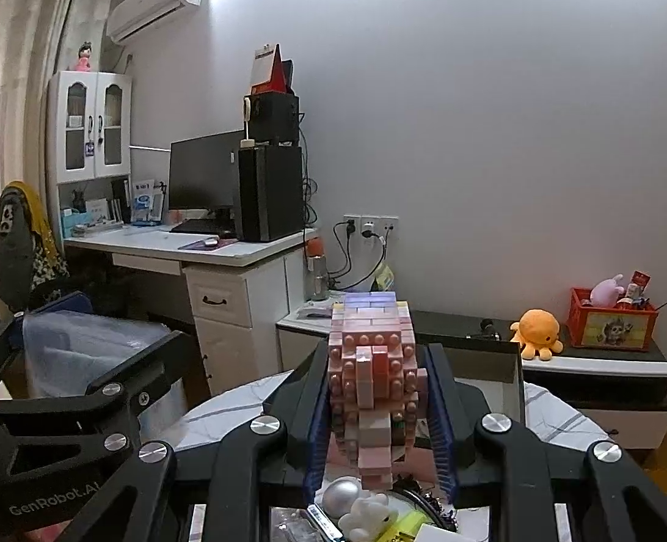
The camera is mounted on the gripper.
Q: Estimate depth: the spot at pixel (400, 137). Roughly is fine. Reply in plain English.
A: The photo places the spot at pixel (400, 137) at a depth of 1.4 metres.
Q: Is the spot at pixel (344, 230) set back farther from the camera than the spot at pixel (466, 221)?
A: yes
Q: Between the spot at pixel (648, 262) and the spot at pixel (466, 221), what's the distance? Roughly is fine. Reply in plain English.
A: The distance from the spot at pixel (648, 262) to the spot at pixel (466, 221) is 0.8 metres.
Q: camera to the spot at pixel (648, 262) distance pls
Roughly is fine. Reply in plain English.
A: The depth of the spot at pixel (648, 262) is 1.1 metres.
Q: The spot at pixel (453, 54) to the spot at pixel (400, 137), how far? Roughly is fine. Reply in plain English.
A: The spot at pixel (453, 54) and the spot at pixel (400, 137) are 0.4 metres apart.
